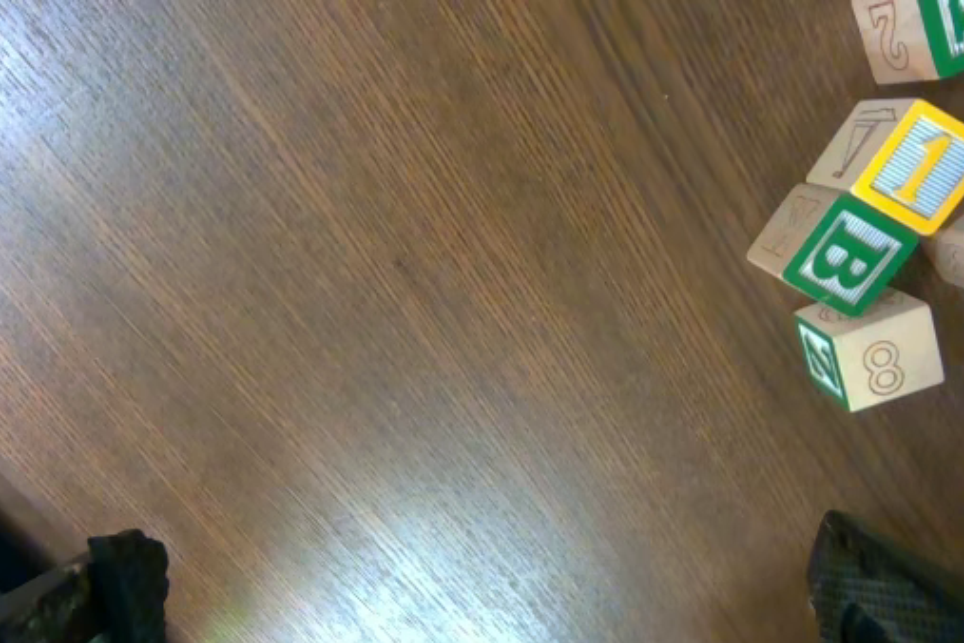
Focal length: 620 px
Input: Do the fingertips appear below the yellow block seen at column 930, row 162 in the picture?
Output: yes
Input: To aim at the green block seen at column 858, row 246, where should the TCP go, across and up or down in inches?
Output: right 4.7 in, up 0.7 in
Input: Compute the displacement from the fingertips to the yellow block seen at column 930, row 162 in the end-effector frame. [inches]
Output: right 5.3 in, up 1.6 in, forward 4.4 in
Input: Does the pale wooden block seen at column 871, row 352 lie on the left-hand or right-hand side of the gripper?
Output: right
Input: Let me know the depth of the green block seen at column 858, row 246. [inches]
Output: 7.4 in
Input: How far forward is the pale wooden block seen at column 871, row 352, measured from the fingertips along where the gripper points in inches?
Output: 4.2 in
